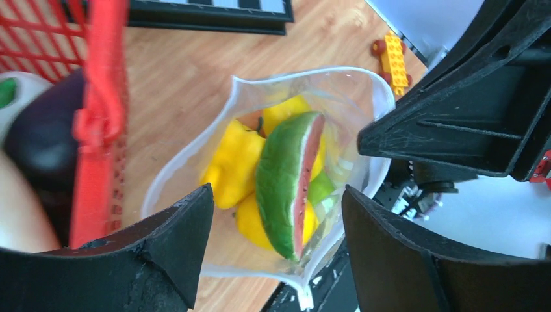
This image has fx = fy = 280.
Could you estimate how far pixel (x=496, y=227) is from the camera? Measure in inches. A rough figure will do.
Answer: 22 inches.
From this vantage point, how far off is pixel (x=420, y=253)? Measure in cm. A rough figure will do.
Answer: 7 centimetres.
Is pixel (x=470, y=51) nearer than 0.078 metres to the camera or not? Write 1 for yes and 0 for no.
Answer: 0
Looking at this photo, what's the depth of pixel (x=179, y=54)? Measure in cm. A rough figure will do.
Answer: 40 centimetres.
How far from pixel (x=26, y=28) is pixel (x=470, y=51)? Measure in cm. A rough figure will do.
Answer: 34 centimetres.
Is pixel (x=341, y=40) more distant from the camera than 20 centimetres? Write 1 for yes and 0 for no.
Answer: 1
